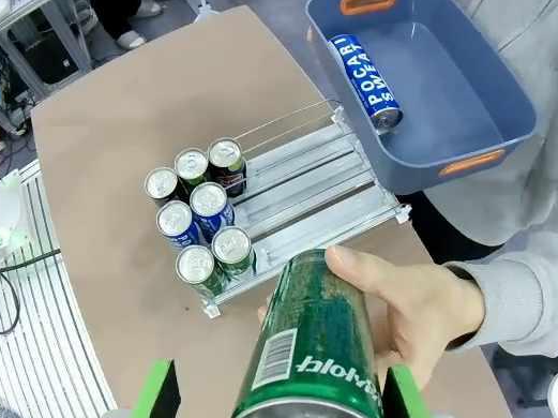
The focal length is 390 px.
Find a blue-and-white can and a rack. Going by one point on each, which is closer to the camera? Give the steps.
Blue-and-white can: pixel (214, 212), depth ≈ 51.7 cm
Rack: pixel (314, 195), depth ≈ 66.3 cm
Depths: 51.7 < 66.3
Answer: blue-and-white can
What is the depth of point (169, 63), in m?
0.765
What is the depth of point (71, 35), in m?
1.388
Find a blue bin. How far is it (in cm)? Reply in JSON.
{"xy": [469, 113], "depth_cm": 43.0}
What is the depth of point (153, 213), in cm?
67.6
